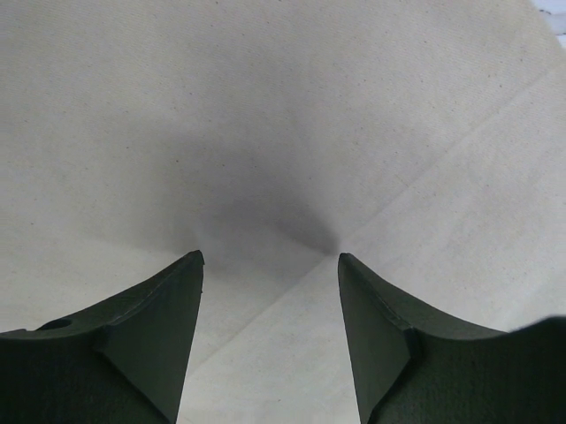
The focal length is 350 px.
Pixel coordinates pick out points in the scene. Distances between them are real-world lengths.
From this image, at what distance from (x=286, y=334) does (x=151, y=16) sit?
0.15 meters

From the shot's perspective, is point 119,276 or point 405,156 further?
point 119,276

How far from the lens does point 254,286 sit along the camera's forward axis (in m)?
0.17

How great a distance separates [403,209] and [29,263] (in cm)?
17.2

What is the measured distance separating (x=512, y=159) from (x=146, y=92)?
148 mm

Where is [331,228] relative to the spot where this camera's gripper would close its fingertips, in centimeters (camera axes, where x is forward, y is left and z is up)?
(0.4, -2.7, 1.4)

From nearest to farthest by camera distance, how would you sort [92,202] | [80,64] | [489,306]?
[80,64], [92,202], [489,306]

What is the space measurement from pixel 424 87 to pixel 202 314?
14.1 cm

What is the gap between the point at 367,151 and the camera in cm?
13.9

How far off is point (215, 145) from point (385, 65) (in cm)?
7.1

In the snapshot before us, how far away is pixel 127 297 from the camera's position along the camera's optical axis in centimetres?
9.6

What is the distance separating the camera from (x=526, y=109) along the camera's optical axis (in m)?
0.13

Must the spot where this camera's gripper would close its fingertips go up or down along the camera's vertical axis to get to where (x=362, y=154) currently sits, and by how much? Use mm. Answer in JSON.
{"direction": "up", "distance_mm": 44}

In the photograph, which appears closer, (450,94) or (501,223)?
(450,94)

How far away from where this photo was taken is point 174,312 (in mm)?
110

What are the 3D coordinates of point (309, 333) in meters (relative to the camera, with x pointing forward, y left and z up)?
(0.177, -0.012, -0.060)

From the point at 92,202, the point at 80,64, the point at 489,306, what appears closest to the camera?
the point at 80,64

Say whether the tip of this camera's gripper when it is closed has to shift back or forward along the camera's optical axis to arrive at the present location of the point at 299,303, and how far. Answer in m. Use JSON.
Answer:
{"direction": "forward", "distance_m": 0.020}

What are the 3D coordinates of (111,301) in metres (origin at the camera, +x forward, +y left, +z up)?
(0.092, 0.047, -0.023)

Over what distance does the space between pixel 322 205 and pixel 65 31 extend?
115mm

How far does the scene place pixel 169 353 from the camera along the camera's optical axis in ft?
0.35

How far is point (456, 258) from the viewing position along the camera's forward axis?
16.0 centimetres

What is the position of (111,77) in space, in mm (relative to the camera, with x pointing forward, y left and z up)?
(127, 65, 52)

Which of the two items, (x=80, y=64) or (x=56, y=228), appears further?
(x=56, y=228)

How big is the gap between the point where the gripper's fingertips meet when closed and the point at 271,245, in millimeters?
9

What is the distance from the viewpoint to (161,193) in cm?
14.6

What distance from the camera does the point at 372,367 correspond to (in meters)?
0.09
